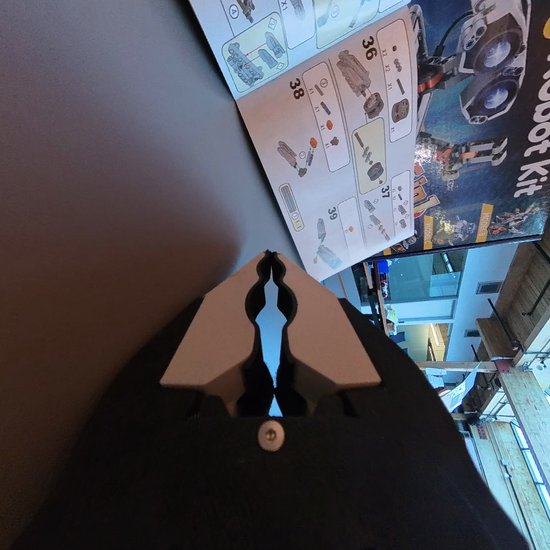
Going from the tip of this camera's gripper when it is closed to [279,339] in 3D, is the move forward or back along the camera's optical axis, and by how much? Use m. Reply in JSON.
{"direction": "forward", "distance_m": 0.023}

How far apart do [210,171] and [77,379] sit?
11.0 cm

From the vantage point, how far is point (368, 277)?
2.164 m

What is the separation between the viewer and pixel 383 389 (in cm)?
6.3

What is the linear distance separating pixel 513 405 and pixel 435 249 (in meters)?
7.126

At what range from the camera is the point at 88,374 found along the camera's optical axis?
64 millimetres

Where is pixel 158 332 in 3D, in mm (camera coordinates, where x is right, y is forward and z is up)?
(-43, 86, -21)

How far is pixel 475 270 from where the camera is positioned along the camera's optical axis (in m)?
4.939

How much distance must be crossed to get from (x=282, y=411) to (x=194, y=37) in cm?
23.6

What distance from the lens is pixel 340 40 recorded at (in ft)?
0.493

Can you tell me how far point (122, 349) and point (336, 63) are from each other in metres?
0.207

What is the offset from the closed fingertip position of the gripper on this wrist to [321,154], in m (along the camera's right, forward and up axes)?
(0.038, 0.030, 0.082)

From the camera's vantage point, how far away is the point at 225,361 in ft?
0.231

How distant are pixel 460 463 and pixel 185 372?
0.069 meters

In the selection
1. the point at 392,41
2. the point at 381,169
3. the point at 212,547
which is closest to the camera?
the point at 212,547

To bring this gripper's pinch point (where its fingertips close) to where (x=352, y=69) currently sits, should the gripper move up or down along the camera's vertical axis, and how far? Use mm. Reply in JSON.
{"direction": "up", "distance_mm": 127}

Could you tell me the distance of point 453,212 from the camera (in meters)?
0.229

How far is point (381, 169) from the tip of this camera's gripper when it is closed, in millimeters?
132

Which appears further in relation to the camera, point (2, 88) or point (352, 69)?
point (352, 69)

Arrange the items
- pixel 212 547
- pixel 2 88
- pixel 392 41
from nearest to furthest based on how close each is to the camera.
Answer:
pixel 212 547 → pixel 2 88 → pixel 392 41

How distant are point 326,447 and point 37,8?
13.8 centimetres

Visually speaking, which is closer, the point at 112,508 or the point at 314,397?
the point at 112,508

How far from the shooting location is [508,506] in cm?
473.2

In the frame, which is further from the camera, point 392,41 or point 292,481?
point 392,41

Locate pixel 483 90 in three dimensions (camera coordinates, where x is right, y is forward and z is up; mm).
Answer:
(150, 166, 133)

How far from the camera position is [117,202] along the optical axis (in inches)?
3.11

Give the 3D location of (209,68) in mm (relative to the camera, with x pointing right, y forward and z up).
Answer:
(-40, 142, 128)
